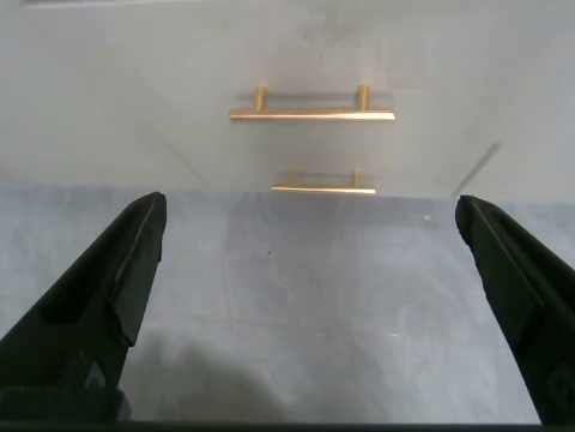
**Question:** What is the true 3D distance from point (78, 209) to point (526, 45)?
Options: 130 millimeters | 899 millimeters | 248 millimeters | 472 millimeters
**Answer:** 899 millimeters

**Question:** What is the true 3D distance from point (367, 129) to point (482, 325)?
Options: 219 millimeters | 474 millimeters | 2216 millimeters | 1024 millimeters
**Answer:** 474 millimeters

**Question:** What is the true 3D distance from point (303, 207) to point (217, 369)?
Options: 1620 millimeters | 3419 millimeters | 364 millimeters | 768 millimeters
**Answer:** 364 millimeters

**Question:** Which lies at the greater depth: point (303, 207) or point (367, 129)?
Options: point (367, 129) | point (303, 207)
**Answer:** point (303, 207)

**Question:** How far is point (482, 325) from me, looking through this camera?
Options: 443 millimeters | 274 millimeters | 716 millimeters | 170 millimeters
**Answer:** 716 millimeters

